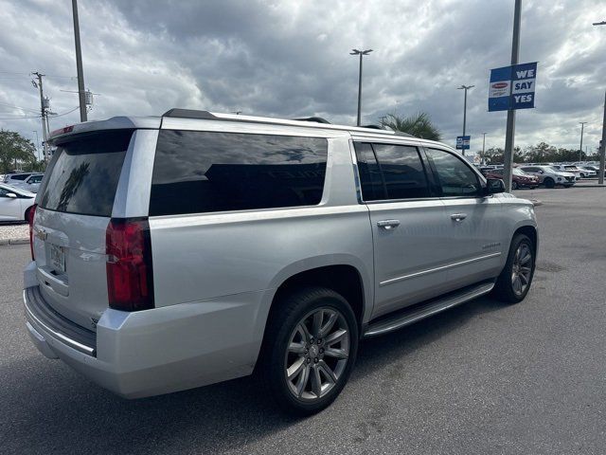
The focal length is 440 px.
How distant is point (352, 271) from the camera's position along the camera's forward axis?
317 cm

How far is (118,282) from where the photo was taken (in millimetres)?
2184

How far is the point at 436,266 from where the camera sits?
3891mm

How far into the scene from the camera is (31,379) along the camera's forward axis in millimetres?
3445

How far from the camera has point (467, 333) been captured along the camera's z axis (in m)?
4.35

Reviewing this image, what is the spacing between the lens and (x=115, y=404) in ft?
10.2

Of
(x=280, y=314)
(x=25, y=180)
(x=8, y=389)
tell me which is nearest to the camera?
(x=280, y=314)

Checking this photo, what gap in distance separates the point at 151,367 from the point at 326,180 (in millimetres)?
1642

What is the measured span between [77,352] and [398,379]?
7.52 ft

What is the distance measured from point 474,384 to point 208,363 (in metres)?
2.08

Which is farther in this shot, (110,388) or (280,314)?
(280,314)

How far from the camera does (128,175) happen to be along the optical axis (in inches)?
88.8

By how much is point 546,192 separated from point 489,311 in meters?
26.6

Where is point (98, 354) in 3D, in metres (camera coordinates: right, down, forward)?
(-1.05, 0.65, 2.23)

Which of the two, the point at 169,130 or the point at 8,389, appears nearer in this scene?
the point at 169,130

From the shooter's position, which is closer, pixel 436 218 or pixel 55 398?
pixel 55 398

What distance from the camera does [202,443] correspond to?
2658 millimetres

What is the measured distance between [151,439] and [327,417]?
113cm

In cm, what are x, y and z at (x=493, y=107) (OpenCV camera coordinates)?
(648, -407, 1478)

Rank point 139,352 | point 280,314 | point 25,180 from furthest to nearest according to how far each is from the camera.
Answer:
point 25,180
point 280,314
point 139,352

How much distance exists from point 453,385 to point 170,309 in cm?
224

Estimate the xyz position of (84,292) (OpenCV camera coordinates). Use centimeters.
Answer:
(-122, 36, 243)

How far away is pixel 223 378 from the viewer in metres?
2.57
